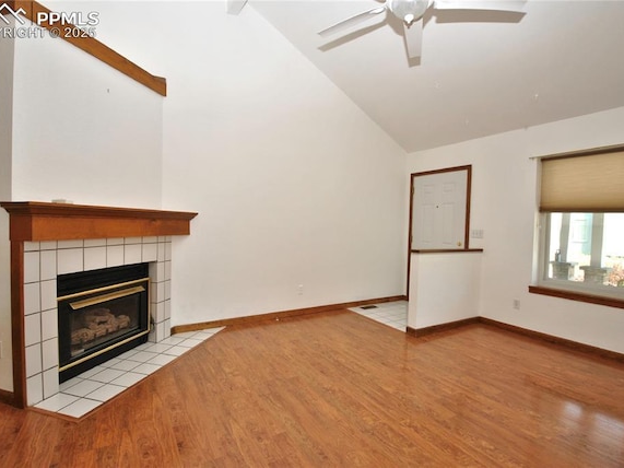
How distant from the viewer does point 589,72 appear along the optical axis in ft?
9.14

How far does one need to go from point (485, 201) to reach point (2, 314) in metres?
4.79

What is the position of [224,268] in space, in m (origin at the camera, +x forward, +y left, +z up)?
(3.67, 1.00, -0.39)

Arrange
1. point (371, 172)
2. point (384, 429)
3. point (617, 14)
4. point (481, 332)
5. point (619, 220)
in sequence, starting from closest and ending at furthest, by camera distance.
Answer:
1. point (384, 429)
2. point (617, 14)
3. point (619, 220)
4. point (481, 332)
5. point (371, 172)

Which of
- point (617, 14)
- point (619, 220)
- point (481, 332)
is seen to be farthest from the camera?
point (481, 332)

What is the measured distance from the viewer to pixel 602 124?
10.2 feet

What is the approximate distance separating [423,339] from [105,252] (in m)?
3.17

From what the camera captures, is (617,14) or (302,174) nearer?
(617,14)

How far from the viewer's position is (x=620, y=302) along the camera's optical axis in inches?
118

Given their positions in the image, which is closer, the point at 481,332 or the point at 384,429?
the point at 384,429

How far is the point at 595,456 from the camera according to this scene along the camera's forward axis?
69.2 inches

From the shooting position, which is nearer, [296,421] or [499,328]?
[296,421]

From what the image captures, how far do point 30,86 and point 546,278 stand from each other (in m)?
5.00

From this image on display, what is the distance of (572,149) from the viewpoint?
332 cm

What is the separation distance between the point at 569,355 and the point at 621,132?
7.07ft

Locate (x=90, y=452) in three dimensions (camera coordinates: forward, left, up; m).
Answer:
(1.68, 1.16, -1.14)

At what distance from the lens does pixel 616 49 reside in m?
2.54

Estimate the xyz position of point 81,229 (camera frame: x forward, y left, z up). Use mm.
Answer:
(2226, 1597, 34)

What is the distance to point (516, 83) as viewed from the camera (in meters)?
3.18

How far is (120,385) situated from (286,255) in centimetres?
225

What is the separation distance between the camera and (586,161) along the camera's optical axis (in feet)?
10.8

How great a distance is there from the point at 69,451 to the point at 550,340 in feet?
13.9

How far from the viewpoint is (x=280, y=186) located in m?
4.03
